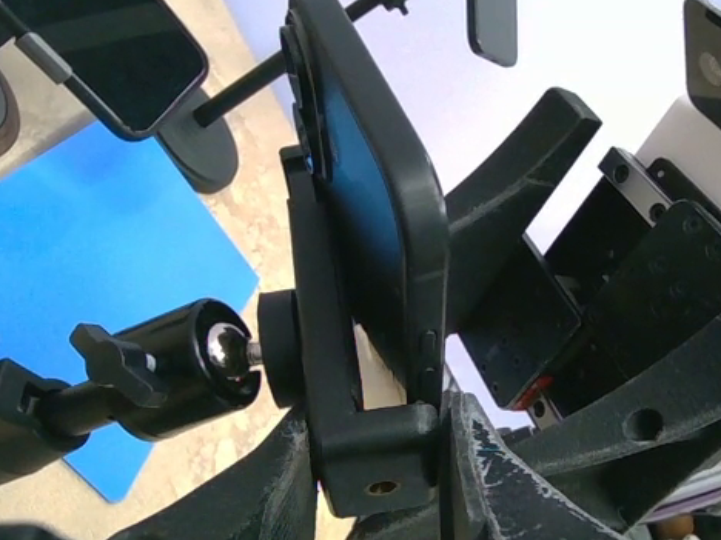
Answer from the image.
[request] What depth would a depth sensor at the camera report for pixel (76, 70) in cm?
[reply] I'd say 34.5 cm.
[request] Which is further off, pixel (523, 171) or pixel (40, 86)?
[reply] Pixel (40, 86), I'd say.
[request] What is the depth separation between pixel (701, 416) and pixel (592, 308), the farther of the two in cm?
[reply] 5.6 cm more distance.
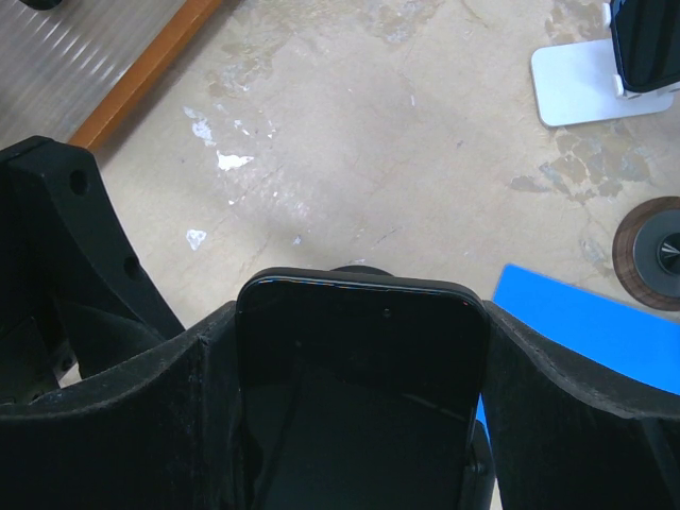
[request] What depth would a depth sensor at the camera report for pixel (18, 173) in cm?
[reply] I'd say 13.4 cm.
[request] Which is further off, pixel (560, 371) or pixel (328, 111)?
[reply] Pixel (328, 111), I'd say.
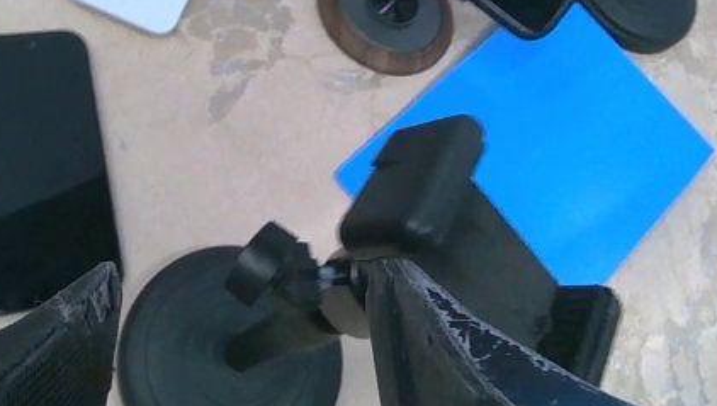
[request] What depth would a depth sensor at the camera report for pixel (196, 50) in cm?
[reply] I'd say 41.5 cm.
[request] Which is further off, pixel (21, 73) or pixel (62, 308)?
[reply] Pixel (21, 73), I'd say.
